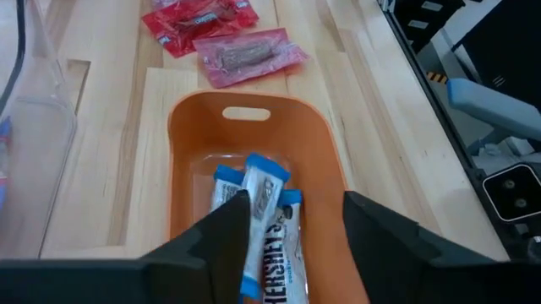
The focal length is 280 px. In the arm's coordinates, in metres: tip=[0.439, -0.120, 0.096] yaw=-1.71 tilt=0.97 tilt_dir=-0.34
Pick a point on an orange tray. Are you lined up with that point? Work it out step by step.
Orange tray: pixel (213, 139)
Spot straight below the gripper: (256, 250)
Error right in the picture ≈ -0.035 m
Error up in the picture ≈ 0.077 m
Picture right, in the arm's axes = (cos(yaw), sin(yaw)) = (cos(-1.71), sin(-1.71)) = (-0.139, -0.990)
Picture up, in the arm's axes = (-sin(yaw), cos(yaw)) = (0.990, -0.139)
Move = error right * picture right + error up * picture up = -0.035 * (-0.139, -0.990) + 0.077 * (0.990, -0.139) = (0.081, 0.024) m
New position = tip + move = (0.439, -0.120) + (0.081, 0.024) = (0.520, -0.096) m
Length of the move = sqrt(0.081^2 + 0.024^2) = 0.084 m
Lined up (within 0.02 m)? 0.084 >= 0.02, so no
